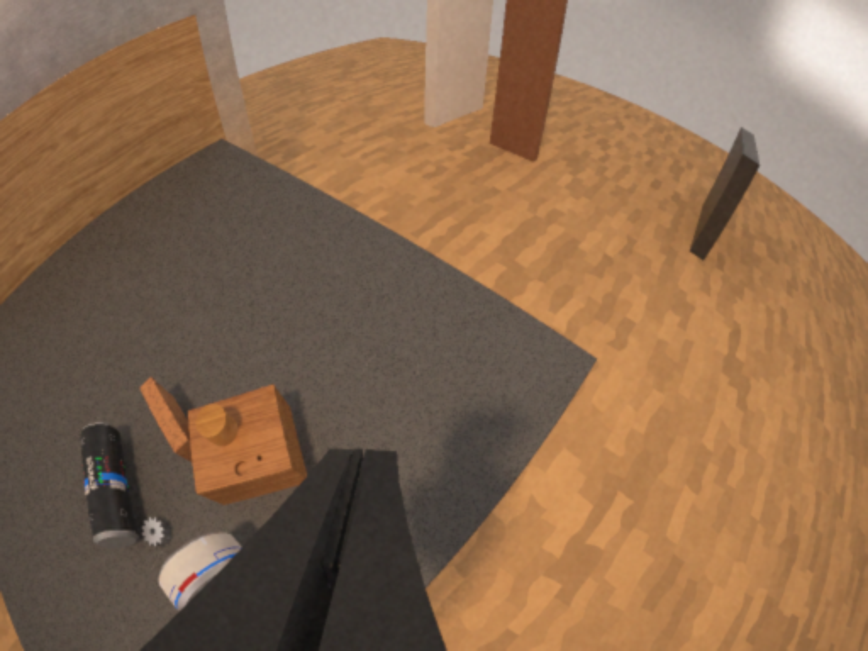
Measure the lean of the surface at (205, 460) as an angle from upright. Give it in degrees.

90

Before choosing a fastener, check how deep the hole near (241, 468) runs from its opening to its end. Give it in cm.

0.6

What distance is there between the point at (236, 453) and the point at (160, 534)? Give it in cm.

13.8

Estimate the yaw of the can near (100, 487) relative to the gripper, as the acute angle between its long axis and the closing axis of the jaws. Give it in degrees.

59

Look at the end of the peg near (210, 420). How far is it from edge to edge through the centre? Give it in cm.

3.1

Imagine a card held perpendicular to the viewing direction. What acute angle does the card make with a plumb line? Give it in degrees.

54

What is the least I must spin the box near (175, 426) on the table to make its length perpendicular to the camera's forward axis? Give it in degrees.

39

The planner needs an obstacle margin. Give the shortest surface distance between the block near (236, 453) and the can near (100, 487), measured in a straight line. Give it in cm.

10.7

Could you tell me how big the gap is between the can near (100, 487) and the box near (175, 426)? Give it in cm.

6.2

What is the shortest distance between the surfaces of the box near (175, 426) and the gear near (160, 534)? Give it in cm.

7.4

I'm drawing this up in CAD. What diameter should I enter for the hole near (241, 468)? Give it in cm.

1.4

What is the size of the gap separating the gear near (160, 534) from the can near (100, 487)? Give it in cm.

0.7

